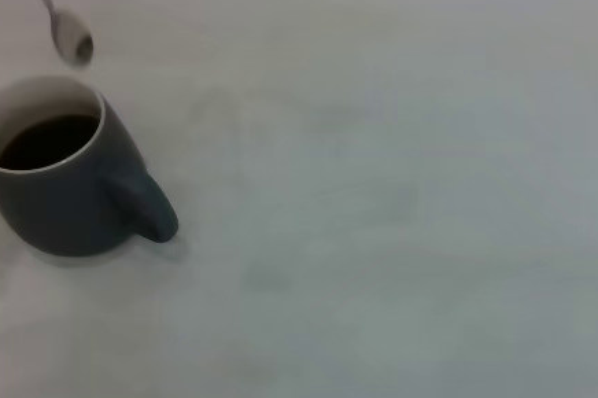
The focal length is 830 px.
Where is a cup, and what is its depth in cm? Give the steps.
Pixel: (55, 174)
Endpoints: (2, 213), (130, 137)
Size in the image = √((130 − 2)² + (213 − 137)²) = 149 px
True size ≈ 9.6 cm
Depth = focal length × true size / size in the image = 830 × 9.6 / 149 = 53.5 cm
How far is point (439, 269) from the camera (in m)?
0.57
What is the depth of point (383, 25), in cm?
68.5
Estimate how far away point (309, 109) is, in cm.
63.8
